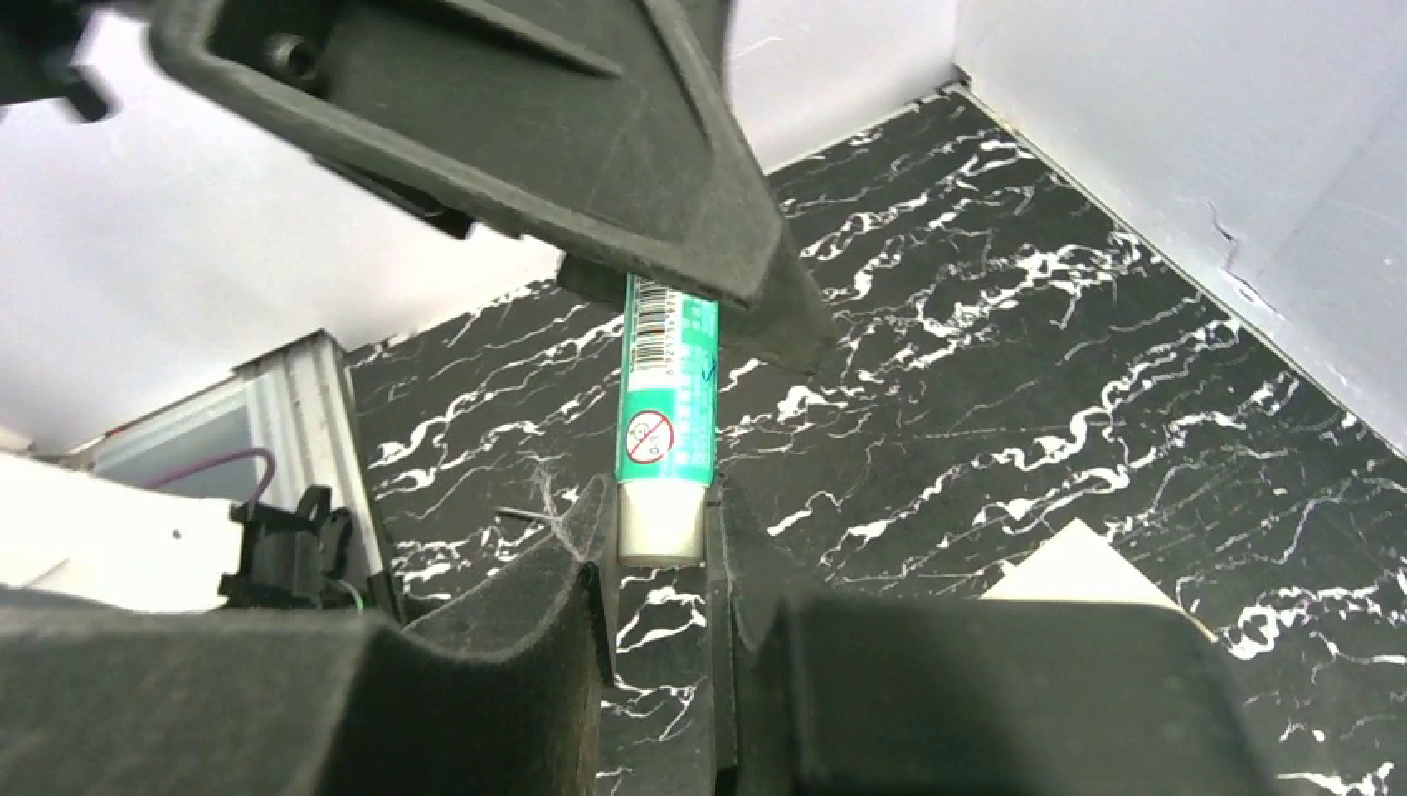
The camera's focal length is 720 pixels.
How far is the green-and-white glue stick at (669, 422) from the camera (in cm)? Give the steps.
Physical span ≈ 1.8 cm
Edge pixels: (617, 420), (714, 425)
Span in the image = √((714 − 617)² + (425 − 420)²) = 97 px
Distance = focal length × physical span ÷ span in the image = 720 × 1.8 ÷ 97 = 13.4 cm
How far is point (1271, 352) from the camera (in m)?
0.566
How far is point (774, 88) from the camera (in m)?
0.736
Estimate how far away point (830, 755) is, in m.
0.030
